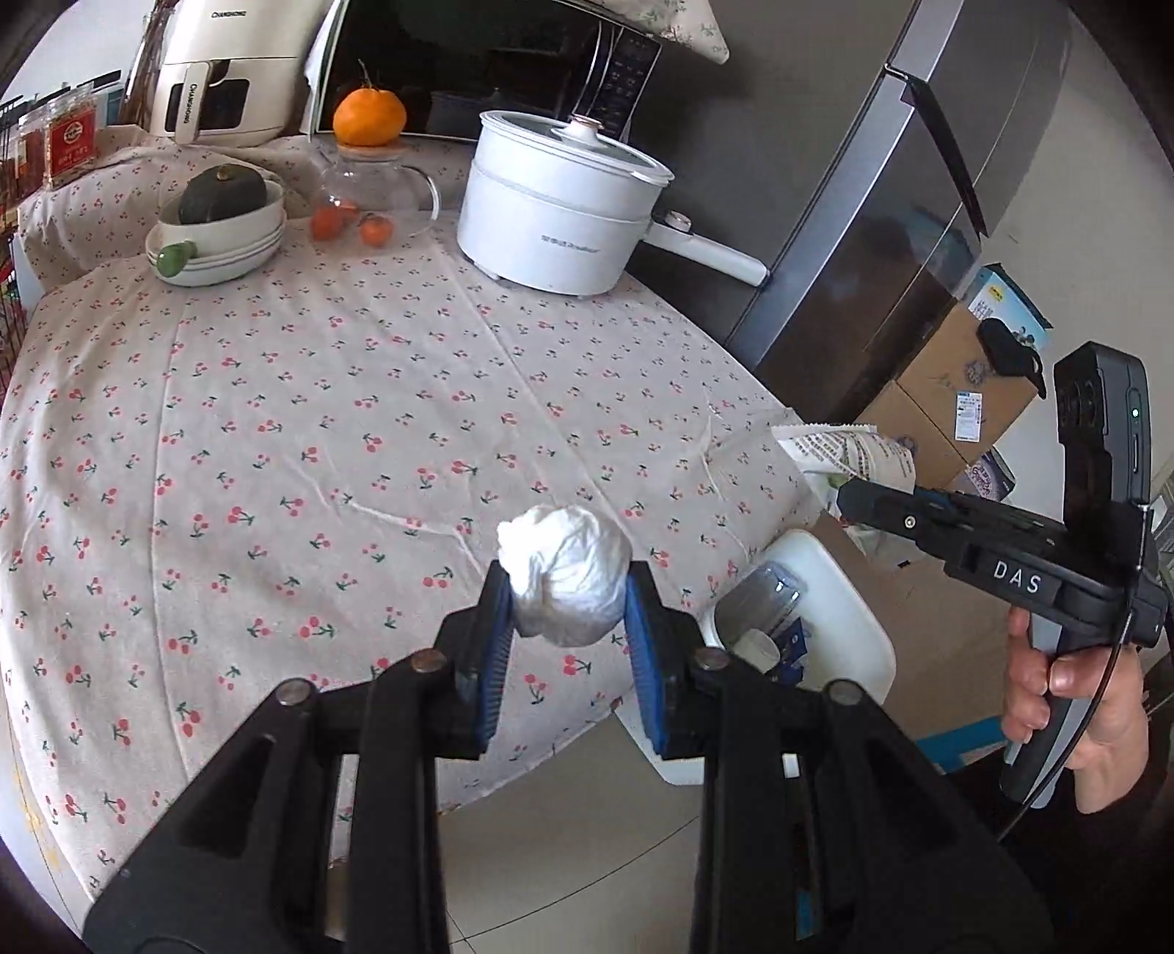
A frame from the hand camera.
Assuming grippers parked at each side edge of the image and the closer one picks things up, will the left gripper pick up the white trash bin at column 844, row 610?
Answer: no
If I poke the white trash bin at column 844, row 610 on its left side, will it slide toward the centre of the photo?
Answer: no
